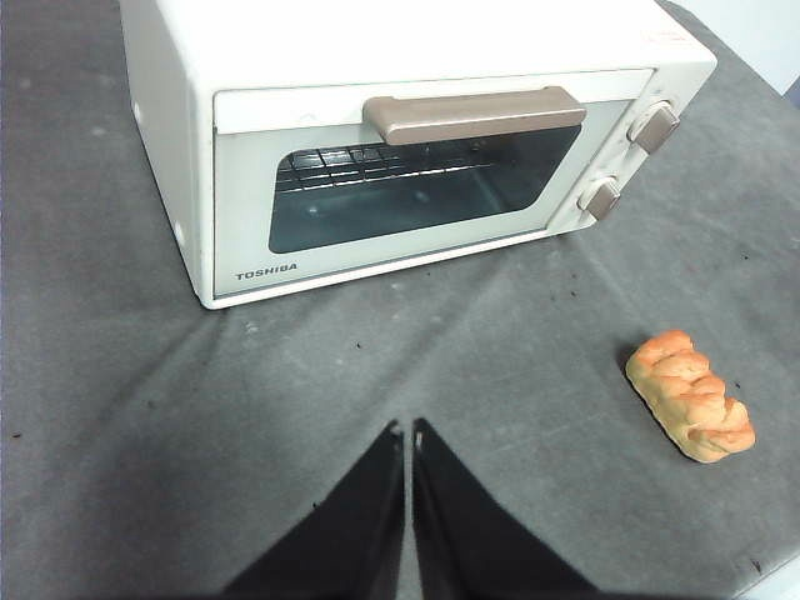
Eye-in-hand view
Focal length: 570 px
To fit around the bread near (706, 424), the fingers should spread 6 cm.
The bread near (706, 424) and the handle near (415, 119) are 31 cm apart.
Measured from the camera, the farther of the handle near (415, 119) and the bread near (706, 424) is the bread.
